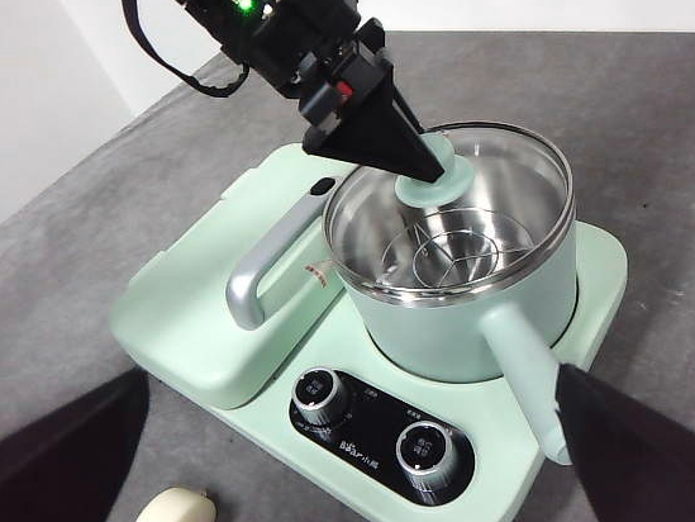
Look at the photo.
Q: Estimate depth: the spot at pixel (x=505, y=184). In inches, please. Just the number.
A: 14.7
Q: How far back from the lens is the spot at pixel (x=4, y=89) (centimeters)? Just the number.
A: 134.5
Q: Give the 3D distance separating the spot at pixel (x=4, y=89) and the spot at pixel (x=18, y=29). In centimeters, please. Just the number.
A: 14.2
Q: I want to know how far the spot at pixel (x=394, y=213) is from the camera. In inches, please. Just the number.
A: 15.3
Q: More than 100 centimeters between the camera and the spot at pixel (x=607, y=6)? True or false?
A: False.
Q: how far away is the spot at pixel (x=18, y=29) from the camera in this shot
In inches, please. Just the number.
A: 52.4
